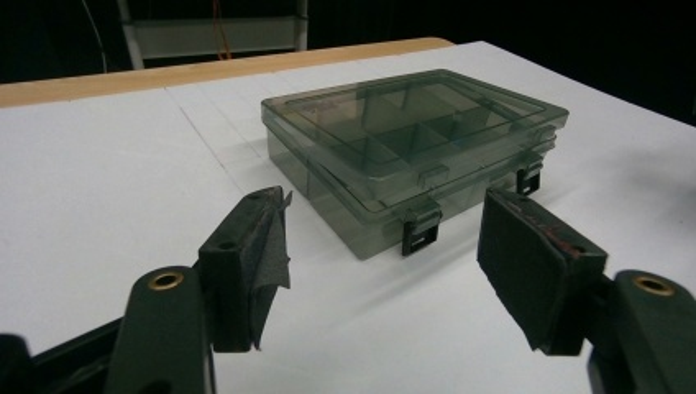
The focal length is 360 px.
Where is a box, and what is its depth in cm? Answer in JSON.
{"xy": [358, 168], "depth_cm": 18.9}
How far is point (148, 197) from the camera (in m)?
0.235
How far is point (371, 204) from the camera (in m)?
0.190
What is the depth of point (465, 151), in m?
0.214
